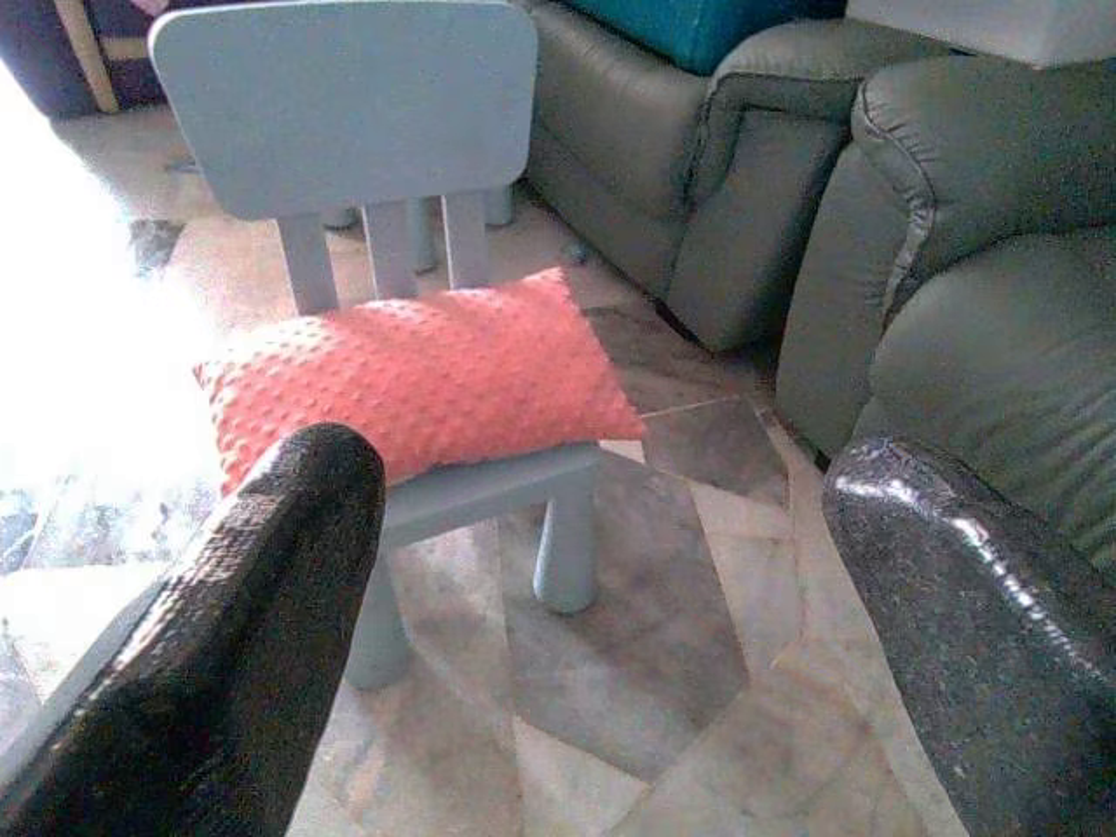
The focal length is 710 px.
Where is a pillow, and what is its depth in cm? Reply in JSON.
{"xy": [408, 375], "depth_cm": 70.7}
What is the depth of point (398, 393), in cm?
69.3
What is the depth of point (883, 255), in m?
0.897
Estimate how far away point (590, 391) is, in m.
0.755
